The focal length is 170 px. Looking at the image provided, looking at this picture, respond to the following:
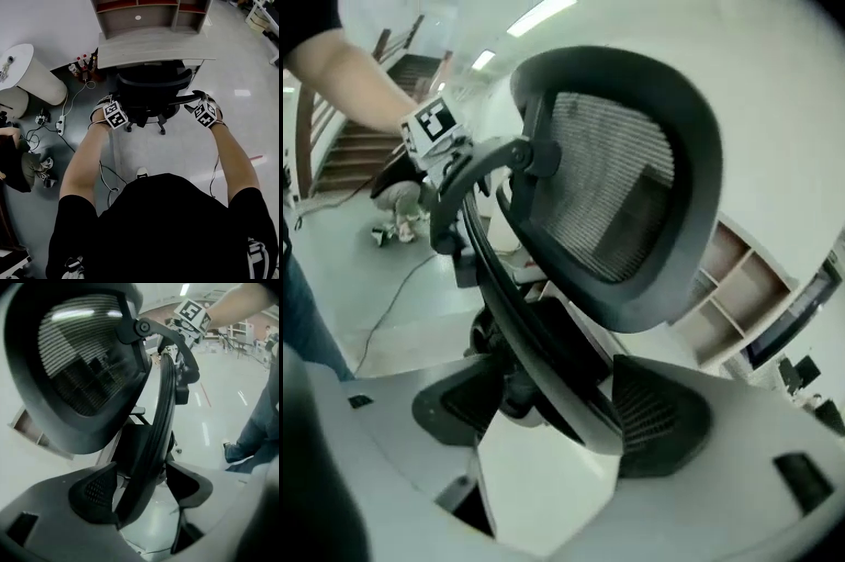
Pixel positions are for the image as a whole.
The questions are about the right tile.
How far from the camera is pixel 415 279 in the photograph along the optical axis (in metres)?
0.823

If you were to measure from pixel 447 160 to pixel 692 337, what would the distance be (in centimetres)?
115.8

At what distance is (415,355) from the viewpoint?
75.8 cm

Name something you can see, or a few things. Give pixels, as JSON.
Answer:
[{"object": "headrest", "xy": [629, 187]}]

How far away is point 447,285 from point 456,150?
92.9 centimetres

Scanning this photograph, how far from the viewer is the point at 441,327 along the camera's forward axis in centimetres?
81.3

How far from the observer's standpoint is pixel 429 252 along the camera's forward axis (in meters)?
1.002

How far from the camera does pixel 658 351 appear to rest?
0.655m

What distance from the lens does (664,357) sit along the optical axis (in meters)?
0.645

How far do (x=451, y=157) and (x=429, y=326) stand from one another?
36.54 inches

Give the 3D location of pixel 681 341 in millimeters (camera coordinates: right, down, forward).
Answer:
(639, 325, 772)

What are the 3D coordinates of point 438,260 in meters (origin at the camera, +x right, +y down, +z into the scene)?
(-0.882, -0.139, 0.985)

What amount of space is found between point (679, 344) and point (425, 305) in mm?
1402

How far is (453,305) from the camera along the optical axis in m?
0.842

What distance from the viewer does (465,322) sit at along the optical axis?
0.894 metres
